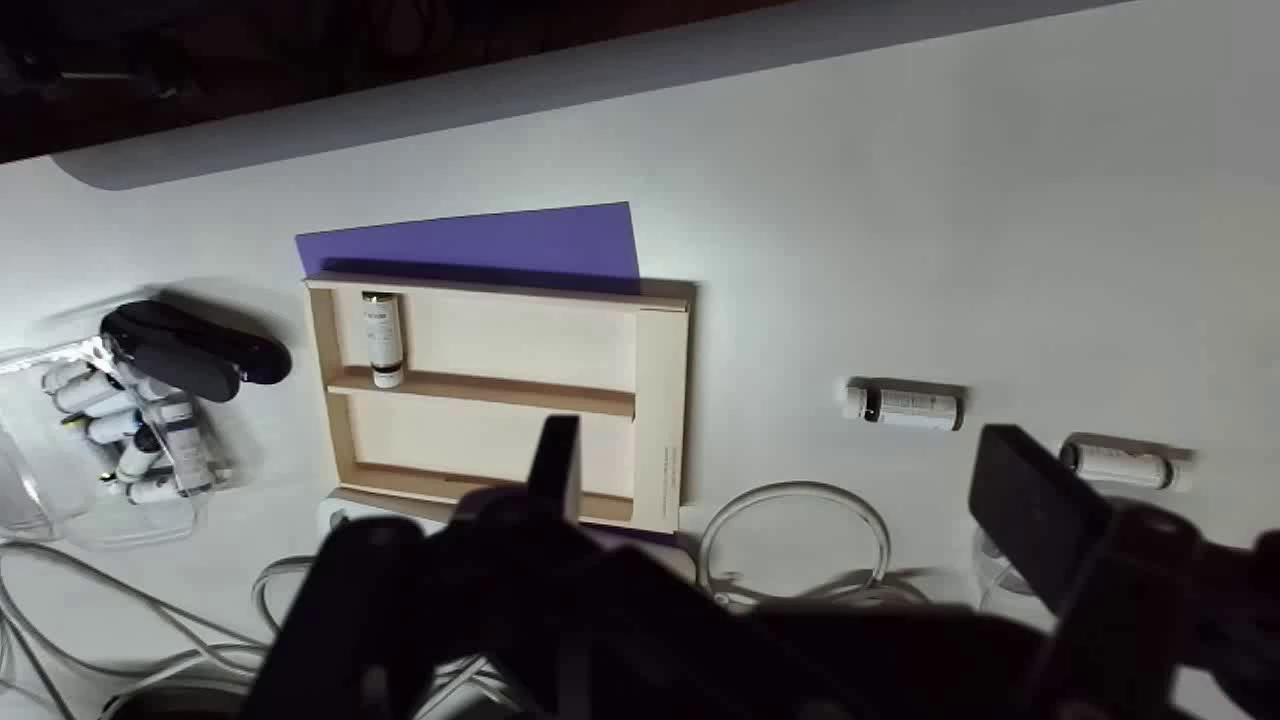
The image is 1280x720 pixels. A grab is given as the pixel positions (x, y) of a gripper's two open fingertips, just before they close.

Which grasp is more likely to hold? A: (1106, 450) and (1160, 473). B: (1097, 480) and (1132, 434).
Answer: B

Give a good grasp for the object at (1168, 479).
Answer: [[1112, 486], [1143, 435]]

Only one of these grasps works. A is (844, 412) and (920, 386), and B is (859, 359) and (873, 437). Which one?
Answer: B

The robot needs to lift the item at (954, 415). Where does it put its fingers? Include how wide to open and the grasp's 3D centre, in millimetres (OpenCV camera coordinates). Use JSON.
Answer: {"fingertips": [[898, 428], [907, 375]], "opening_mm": 42, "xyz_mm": [182, 28, 520]}

